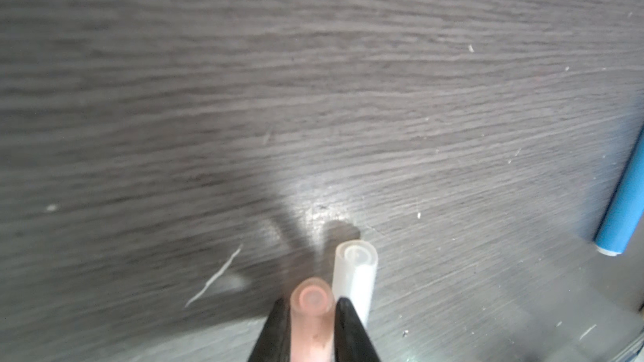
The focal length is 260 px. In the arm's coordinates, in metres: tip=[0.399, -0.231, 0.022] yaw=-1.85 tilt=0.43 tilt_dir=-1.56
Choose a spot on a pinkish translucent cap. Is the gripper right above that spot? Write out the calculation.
Pinkish translucent cap: pixel (312, 342)
Where the gripper would land: (308, 317)
Gap right in the picture ≈ -0.001 m
Gap up in the picture ≈ -0.004 m
Picture right, in the arm's axes = (cos(yaw), sin(yaw)) = (cos(-1.85), sin(-1.85)) = (-0.276, -0.961)
Picture up, in the arm's axes = (-sin(yaw), cos(yaw)) = (0.961, -0.276)
Move = gap right × picture right + gap up × picture up = -0.001 × (-0.276, -0.961) + (-0.004) × (0.961, -0.276) = (-0.004, 0.002) m
Target = tip + move = (0.399, -0.231) + (-0.004, 0.002) = (0.395, -0.229) m
Distance to move = √((-0.004)² + 0.002²) = 0.004 m
Lined up (within 0.02 m)? 0.004 < 0.02, so yes
